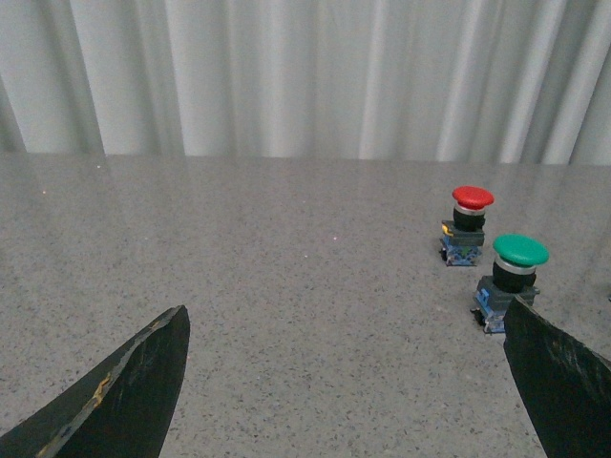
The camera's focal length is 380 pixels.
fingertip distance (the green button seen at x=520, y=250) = 0.233 m
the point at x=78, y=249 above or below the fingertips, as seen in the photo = above
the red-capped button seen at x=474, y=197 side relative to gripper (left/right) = right
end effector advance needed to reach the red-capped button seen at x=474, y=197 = 0.249 m
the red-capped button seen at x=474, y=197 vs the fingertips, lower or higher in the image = higher
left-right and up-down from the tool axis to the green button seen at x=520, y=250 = right by 0.151 m, then down by 0.080 m
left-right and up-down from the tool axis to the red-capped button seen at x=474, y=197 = right by 0.150 m, then down by 0.079 m
